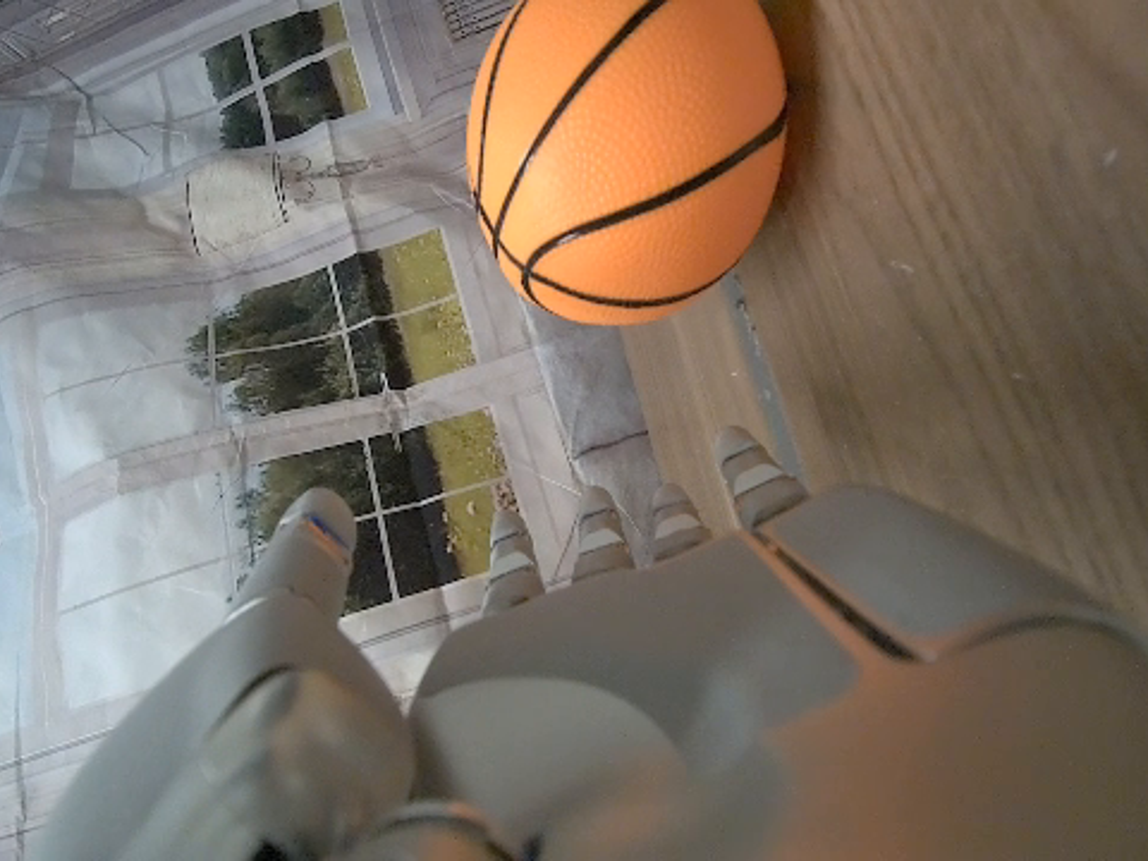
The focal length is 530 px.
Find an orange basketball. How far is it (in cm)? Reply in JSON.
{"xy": [632, 94], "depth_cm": 14.7}
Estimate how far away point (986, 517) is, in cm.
14.4
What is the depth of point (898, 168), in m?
0.146
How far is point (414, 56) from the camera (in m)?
0.645
